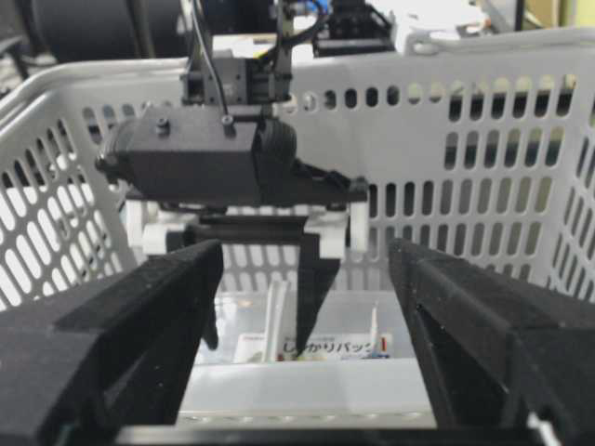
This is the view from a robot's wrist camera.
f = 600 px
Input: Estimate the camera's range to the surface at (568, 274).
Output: 43.8cm
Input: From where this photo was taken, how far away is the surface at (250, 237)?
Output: 34.8cm
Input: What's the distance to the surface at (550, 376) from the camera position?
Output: 7.7cm
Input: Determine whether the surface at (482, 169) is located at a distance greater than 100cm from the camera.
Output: Nope
